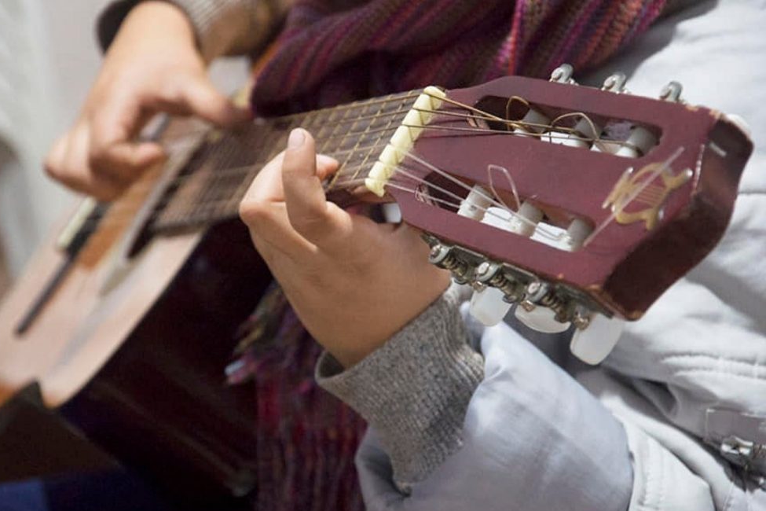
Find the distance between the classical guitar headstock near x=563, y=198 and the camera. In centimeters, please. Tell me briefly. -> Depth: 54.4 centimeters.
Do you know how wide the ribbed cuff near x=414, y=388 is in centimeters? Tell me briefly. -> Approximately 8.9 centimeters.
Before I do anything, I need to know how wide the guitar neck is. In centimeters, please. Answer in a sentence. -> I'd say 5.2 centimeters.
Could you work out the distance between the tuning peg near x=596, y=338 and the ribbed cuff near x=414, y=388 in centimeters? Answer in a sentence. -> They're about 12.2 centimeters apart.
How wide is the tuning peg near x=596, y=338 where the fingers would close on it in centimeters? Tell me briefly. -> Around 1.4 centimeters, I'd say.
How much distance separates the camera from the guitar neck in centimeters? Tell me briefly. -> Approximately 78.6 centimeters.
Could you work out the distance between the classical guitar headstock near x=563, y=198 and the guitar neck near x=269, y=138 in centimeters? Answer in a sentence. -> It's about 27.5 centimeters.
